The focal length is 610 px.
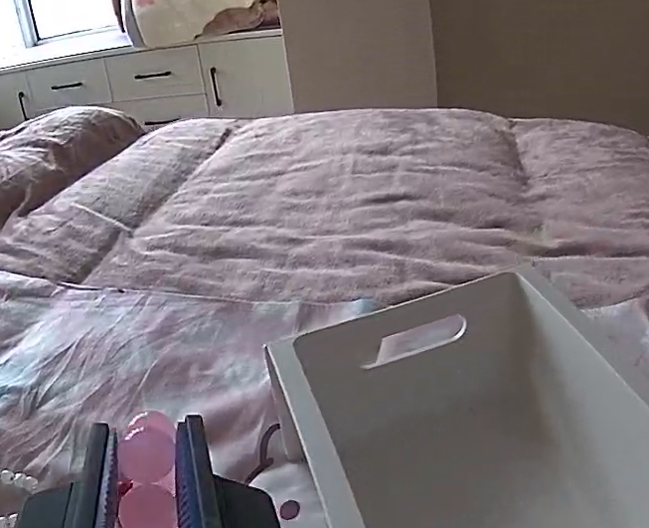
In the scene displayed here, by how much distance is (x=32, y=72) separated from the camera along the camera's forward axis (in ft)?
6.67

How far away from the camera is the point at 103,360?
48.9 centimetres

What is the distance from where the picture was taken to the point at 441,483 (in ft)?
1.23

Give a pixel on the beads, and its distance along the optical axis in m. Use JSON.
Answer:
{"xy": [150, 516], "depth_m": 0.108}

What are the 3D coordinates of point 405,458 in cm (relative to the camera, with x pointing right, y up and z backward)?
(5.9, -12.8, -39.6)

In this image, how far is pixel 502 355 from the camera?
0.41m

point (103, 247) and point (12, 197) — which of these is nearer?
point (103, 247)

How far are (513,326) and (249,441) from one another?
19.9cm

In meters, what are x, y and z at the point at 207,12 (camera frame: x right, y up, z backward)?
(-0.331, 0.790, -1.782)

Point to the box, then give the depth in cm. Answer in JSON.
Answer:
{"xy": [528, 476], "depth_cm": 37.0}

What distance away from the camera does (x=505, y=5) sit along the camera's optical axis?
141.3 centimetres

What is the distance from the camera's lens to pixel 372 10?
1412mm

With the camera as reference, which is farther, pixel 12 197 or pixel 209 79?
pixel 209 79

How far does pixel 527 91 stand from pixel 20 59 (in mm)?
1926

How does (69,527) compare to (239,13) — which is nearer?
(69,527)

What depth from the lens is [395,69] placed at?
58.19 inches

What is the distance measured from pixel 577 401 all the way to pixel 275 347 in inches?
7.48

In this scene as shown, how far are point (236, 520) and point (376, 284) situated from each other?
48.5 cm

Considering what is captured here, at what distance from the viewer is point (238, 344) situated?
0.51m
